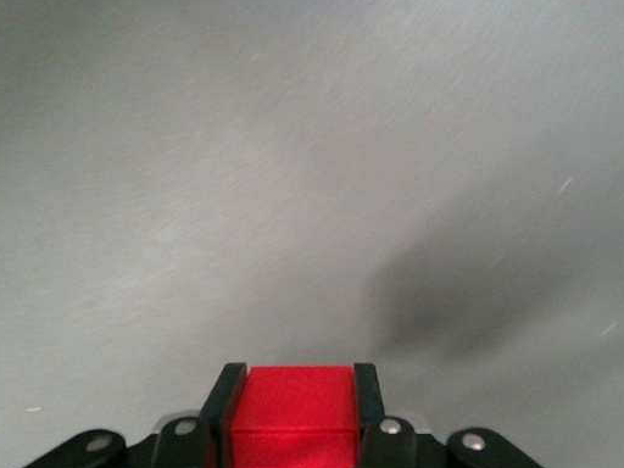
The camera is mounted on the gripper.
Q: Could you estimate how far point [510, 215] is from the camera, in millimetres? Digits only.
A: 192
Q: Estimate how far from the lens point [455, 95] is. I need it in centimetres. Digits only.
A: 18.7
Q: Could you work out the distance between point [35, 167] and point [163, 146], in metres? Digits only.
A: 0.071
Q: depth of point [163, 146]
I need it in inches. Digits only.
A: 8.6
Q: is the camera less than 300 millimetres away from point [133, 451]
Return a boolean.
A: true
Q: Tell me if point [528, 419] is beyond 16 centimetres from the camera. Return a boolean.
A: true
